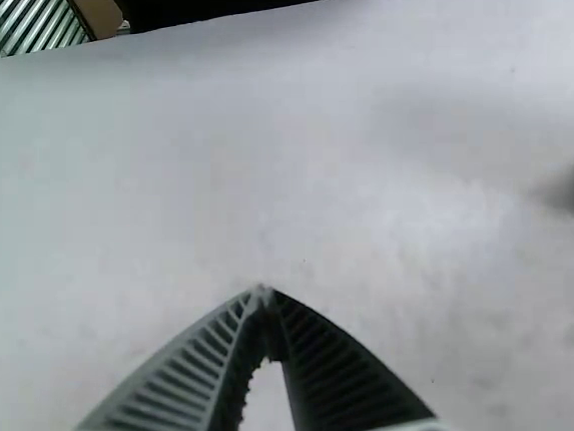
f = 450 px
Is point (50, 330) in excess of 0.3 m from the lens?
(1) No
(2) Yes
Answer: 1
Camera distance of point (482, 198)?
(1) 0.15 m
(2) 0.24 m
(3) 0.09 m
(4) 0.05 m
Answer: 2
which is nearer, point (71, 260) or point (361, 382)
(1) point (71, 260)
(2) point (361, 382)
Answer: 2
